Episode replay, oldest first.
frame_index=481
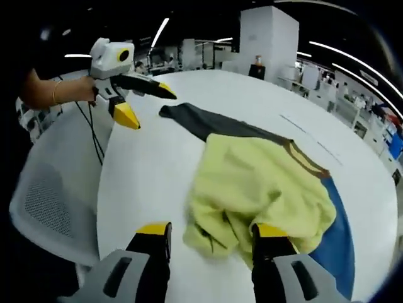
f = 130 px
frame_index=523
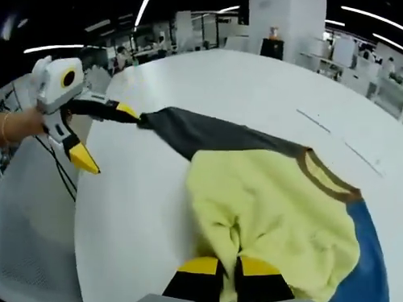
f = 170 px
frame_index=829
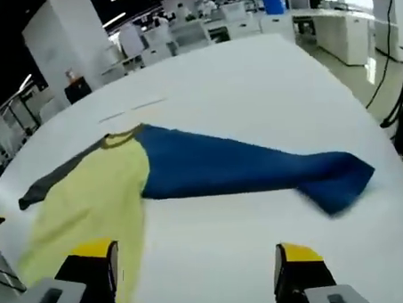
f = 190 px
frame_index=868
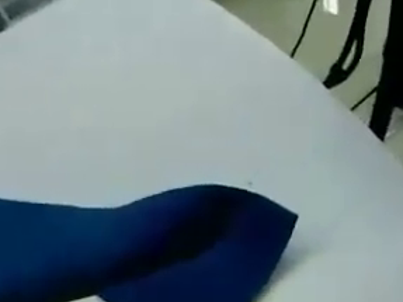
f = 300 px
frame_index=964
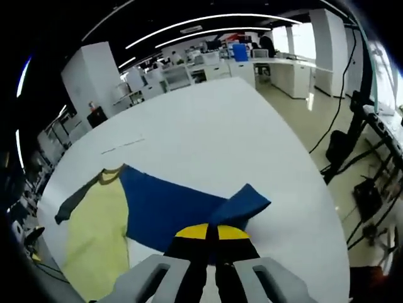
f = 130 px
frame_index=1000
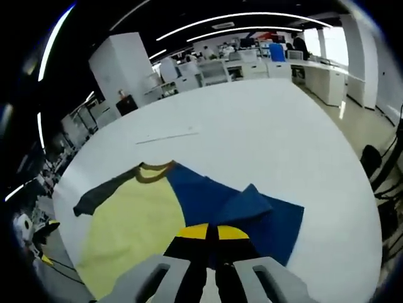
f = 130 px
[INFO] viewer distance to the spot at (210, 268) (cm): 15.0
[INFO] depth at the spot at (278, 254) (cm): 12.9
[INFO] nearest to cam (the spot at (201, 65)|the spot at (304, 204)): spot at (304, 204)
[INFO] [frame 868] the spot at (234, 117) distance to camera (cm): 21.0
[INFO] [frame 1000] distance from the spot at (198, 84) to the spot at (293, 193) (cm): 231.0
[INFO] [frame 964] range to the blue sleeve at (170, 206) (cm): 23.2
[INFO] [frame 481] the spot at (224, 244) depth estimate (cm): 13.9
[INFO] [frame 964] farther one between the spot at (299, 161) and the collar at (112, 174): collar at (112, 174)
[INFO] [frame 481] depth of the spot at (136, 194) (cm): 19.1
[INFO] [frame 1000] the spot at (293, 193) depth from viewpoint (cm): 19.4
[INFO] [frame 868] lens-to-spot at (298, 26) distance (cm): 195.4
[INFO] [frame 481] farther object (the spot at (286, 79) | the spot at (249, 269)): spot at (286, 79)
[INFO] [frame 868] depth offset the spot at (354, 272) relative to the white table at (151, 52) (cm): -19.8
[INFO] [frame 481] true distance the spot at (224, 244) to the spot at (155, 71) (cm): 539.3
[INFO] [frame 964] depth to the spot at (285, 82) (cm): 207.1
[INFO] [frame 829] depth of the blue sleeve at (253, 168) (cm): 24.2
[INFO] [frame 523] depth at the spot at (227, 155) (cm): 29.2
